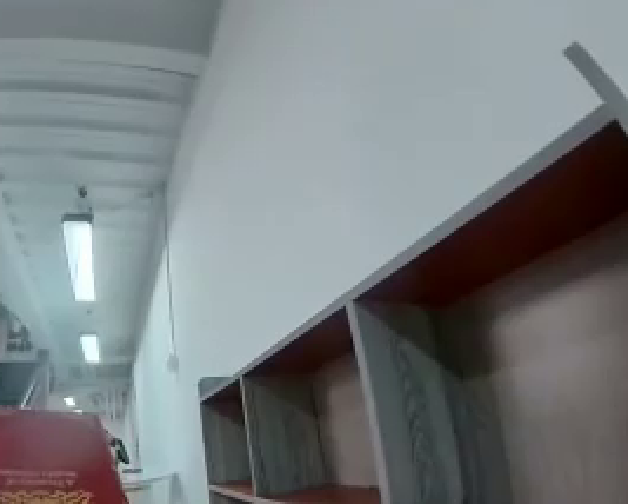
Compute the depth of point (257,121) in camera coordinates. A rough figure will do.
Approximately 1018 mm.
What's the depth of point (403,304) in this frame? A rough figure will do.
Approximately 374 mm.
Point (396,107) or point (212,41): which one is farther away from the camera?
Point (212,41).
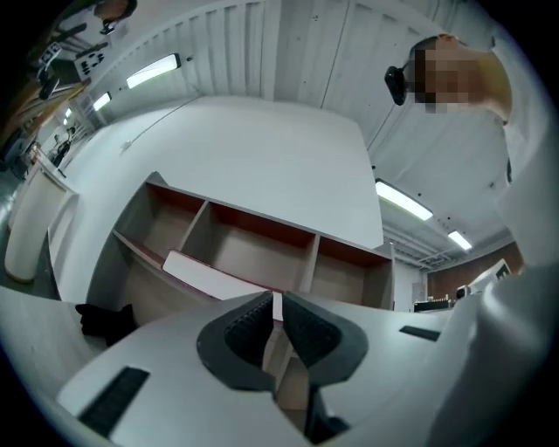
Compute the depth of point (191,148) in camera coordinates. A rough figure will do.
Approximately 674 mm.
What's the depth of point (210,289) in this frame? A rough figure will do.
Approximately 207 mm.
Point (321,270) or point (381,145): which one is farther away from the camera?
Point (381,145).
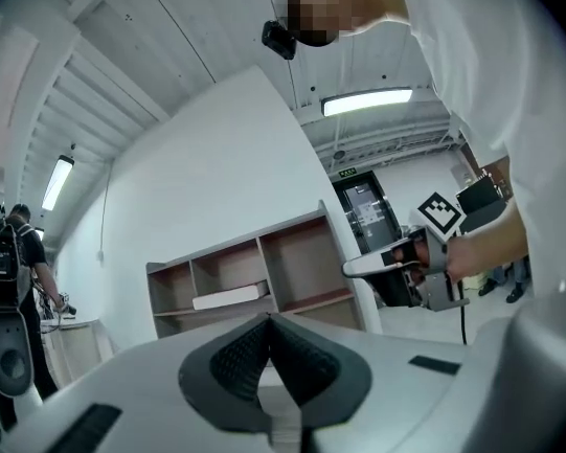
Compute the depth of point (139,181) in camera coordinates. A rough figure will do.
Approximately 1031 mm.
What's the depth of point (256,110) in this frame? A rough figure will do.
Approximately 906 mm.
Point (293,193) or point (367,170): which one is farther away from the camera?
Point (367,170).
